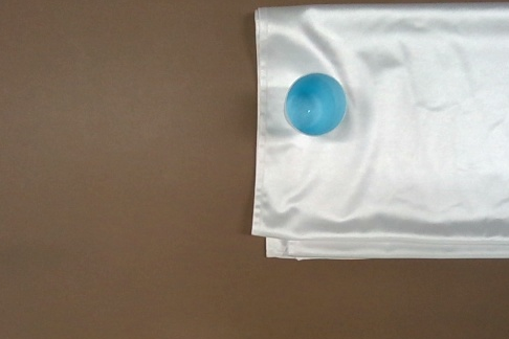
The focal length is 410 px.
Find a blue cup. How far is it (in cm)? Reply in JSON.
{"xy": [315, 107], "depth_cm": 48.6}
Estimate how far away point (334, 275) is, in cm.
61.6
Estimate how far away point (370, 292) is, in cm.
62.0
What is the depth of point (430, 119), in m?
0.573
